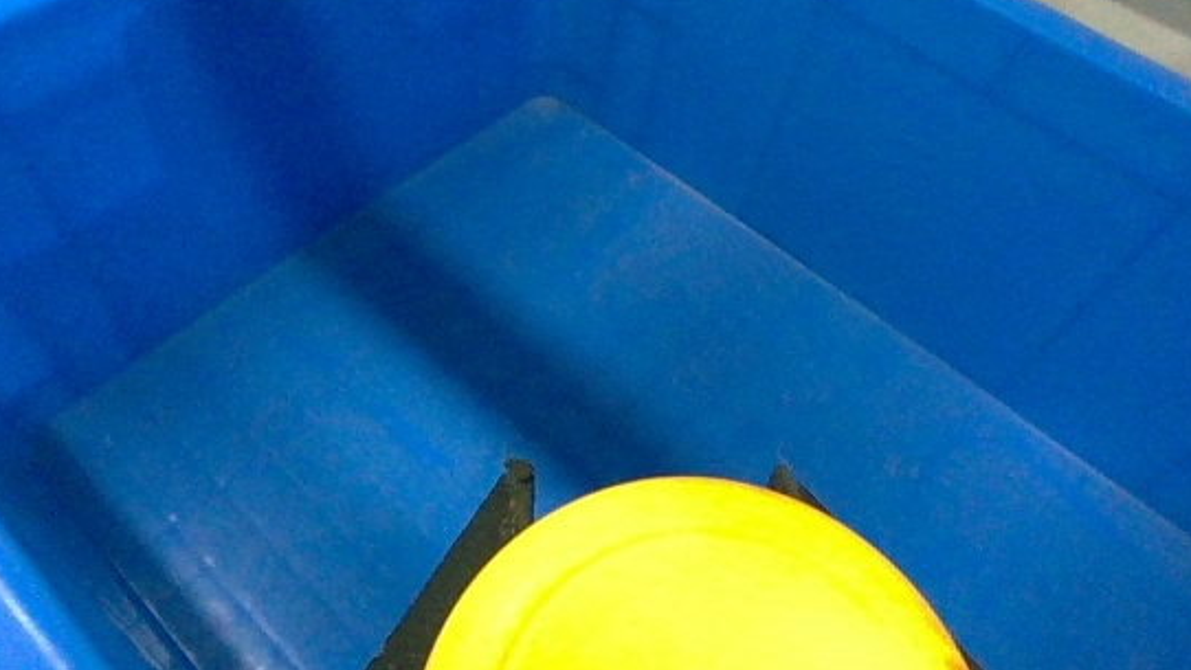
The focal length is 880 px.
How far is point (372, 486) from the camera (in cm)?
34.3
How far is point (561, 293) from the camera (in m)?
0.402
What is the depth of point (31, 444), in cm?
33.6
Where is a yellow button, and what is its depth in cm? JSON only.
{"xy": [706, 657], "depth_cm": 6.3}
